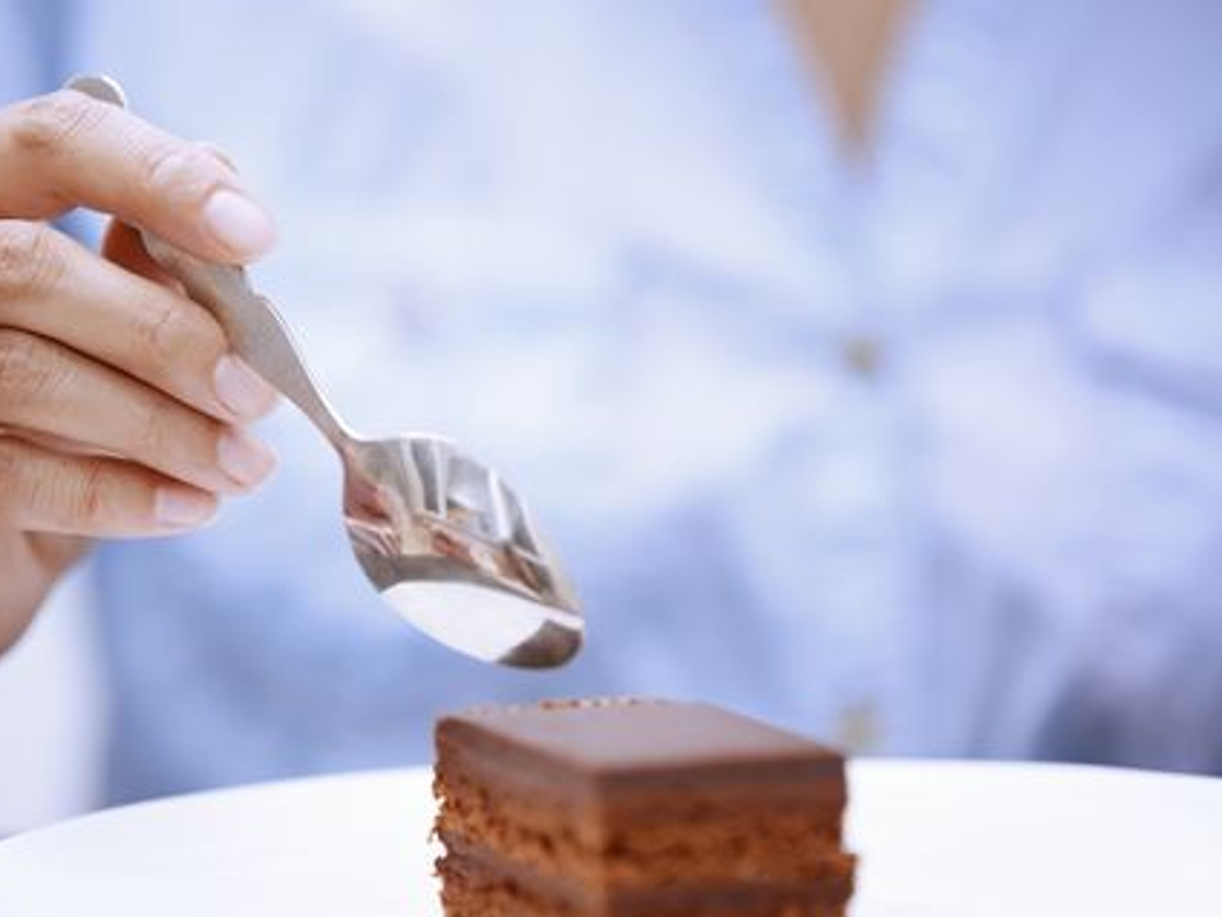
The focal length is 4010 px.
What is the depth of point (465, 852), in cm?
67.3
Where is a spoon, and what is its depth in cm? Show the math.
Pixel: (407, 497)
Edges: (73, 82), (557, 664)
Size in pixels = √((557 - 73)² + (664 - 82)²) = 757 px
Real size ≈ 13.3 cm
Depth = focal length · real size / size in pixels = 4010 · 13.3 / 757 = 70.5 cm
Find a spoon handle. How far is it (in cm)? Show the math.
Pixel: (237, 309)
Edges: (73, 79), (347, 457)
Size in pixels = √((347 - 73)² + (457 - 79)²) = 467 px
Real size ≈ 8.1 cm
Depth = focal length · real size / size in pixels = 4010 · 8.1 / 467 = 69.6 cm
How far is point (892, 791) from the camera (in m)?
0.752
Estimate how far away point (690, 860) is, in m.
0.637
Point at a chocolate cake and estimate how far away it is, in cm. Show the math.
Pixel: (644, 837)
Edges: (439, 803), (851, 872)
Size in pixels = √((851 - 439)² + (872 - 803)²) = 418 px
Real size ≈ 6.6 cm
Depth = focal length · real size / size in pixels = 4010 · 6.6 / 418 = 63.3 cm
